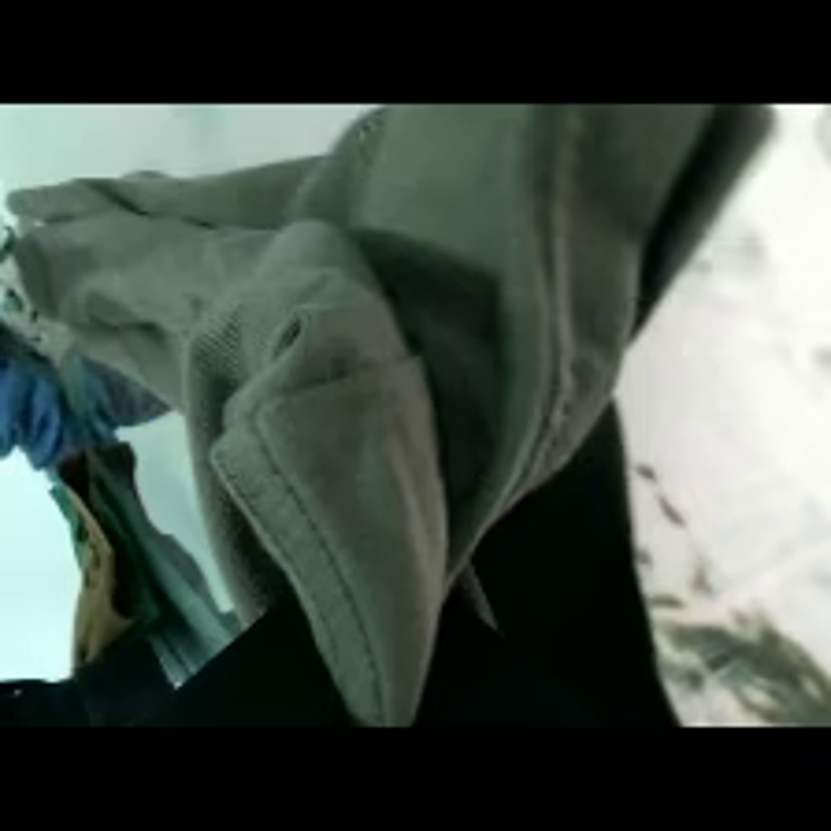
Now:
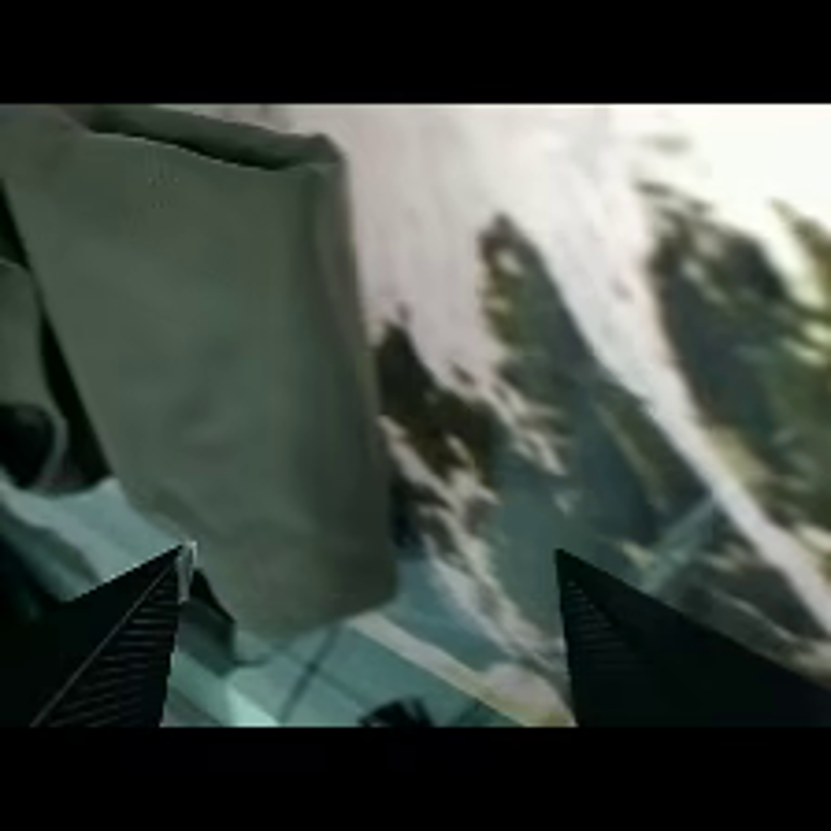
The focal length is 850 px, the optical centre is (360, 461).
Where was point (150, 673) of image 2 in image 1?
on the gripper
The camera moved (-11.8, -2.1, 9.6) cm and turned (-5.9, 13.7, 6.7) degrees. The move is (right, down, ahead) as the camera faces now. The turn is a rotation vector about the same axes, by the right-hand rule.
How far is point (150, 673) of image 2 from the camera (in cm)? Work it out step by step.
In image 1: it moves with the camera, so can't triangulate
Estimated depth ≈ 16.8 cm
